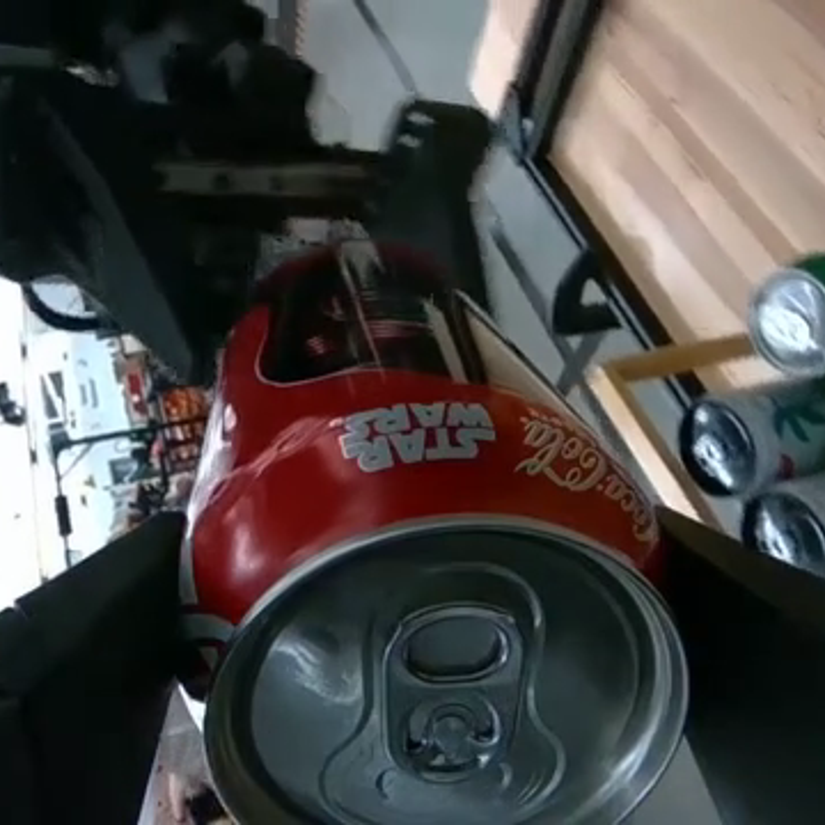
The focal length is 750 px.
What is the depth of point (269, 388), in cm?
10.3
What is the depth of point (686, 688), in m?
0.09
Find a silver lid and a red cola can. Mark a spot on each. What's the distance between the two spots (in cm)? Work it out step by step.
Silver lid: pixel (450, 684), depth ~ 8.6 cm
Red cola can: pixel (429, 631), depth ~ 8.3 cm
Difference in the image plane ~ 0.7 cm
Depth difference = 8.6 - 8.3 = 0.3 cm
Straight-line distance = sqrt(difference in the image plane**2 + depth difference**2) = sqrt(0.7**2 + 0.3**2) = 0.8 cm
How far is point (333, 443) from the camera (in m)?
0.09
